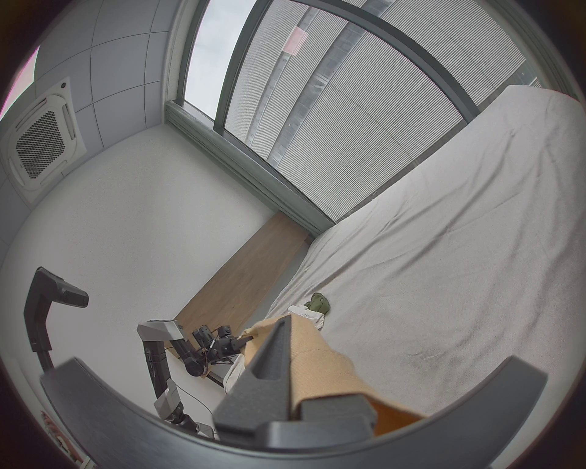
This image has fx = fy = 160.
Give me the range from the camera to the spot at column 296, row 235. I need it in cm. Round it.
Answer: 151 cm
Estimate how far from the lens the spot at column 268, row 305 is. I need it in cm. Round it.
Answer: 111 cm
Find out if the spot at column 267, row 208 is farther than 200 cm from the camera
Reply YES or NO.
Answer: NO
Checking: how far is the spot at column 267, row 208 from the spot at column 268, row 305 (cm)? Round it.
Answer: 92 cm
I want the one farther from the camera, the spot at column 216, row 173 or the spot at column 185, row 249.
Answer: the spot at column 216, row 173
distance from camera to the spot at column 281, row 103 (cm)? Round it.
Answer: 104 cm
